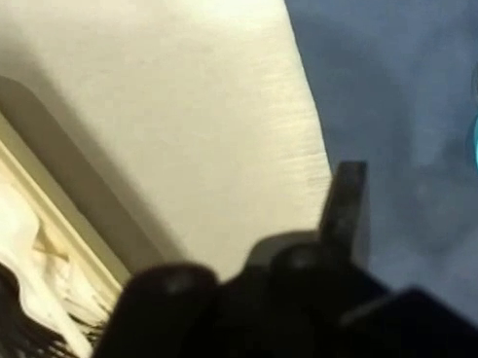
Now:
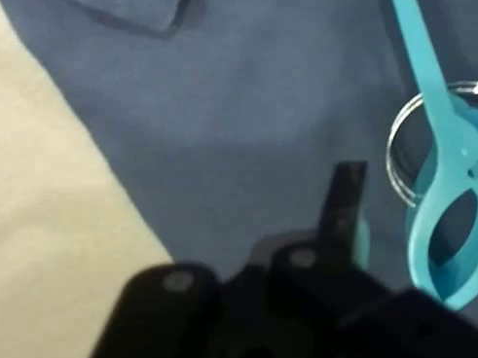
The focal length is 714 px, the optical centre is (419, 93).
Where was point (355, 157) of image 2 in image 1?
[457, 68]
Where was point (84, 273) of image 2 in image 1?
[254, 106]
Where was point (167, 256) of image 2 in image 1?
[313, 107]
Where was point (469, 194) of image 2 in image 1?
out of view
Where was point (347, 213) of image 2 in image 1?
on the gripper
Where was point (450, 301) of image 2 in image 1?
out of view
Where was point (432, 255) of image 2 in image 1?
out of view
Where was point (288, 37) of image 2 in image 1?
out of view
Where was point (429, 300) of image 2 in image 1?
on the gripper
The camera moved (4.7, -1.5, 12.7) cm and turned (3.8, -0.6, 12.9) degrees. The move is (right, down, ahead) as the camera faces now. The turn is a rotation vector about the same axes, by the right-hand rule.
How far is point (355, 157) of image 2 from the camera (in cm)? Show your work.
Match in image 1: (457, 68)
Lens distortion: small
With the camera's turn undone = (457, 68) rotated by (-3.8, 0.6, -12.9) degrees = (463, 106)
Shift in x = 463 − 355 = 108 px
Pixels from centre = 463 − 419 = 44 px
Depth = (focal length × move right − pixels from centre × move ahead) / shift = (714 × 4.7 − 44 × 12.7) / 108 = (3355.8 − 558.8) / 108 = 2797 / 108 = 25.9 cm
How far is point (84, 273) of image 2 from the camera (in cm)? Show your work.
Match in image 1: (254, 106)
Lens distortion: small
With the camera's turn undone = (254, 106) rotated by (-3.8, 0.6, -12.9) degrees = (273, 189)
Shift in x = 273 − 84 = 189 px
Pixels from centre = 273 − 419 = -146 px
Depth = (focal length × move right − pixels from centre × move ahead) / shift = (714 × 4.7 − (-146) × 12.7) / 189 = (3355.8 − (-1854.2)) / 189 = 5210 / 189 = 27.6 cm
